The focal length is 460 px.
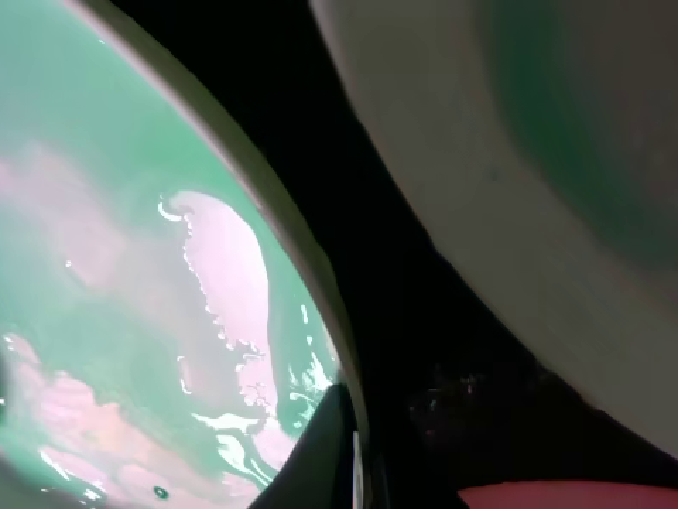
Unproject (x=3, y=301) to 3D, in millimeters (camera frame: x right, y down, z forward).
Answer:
(-83, 12, 116)

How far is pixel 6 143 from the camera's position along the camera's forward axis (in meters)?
0.091

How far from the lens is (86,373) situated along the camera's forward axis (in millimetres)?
120

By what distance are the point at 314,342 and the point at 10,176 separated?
0.235ft

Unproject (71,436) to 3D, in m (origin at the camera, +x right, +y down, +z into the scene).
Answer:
(-0.078, 0.053, 0.135)

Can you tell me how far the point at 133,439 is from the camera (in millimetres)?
128

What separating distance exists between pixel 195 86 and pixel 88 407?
0.097 m

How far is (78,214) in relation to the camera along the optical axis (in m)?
0.095

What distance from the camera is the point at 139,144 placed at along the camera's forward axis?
8.2 centimetres

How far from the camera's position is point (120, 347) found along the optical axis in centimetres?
11.1

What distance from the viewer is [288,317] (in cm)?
9.1

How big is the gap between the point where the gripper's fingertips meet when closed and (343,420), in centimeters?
2.0

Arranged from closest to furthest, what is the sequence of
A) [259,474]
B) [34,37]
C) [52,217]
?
[34,37], [52,217], [259,474]

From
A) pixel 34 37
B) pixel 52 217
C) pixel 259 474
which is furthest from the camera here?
pixel 259 474

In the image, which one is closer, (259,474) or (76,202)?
(76,202)

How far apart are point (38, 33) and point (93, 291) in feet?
0.176

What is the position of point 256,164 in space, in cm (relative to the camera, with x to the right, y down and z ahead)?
(-1.4, -1.5, 7.9)

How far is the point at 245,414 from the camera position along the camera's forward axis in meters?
0.110

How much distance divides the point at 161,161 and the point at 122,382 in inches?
2.54

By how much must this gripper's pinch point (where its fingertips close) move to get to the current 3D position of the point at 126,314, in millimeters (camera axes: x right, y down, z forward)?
(-51, -21, 10)

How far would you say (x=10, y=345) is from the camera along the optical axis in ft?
0.404

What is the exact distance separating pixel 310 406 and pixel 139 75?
2.87 inches

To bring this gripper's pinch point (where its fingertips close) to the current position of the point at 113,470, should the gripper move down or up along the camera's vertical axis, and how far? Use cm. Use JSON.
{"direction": "down", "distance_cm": 2.9}

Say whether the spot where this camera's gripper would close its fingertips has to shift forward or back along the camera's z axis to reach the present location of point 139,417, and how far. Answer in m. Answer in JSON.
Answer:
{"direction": "forward", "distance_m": 0.028}

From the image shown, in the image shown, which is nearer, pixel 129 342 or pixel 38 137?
pixel 38 137

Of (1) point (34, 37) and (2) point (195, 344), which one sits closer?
(1) point (34, 37)
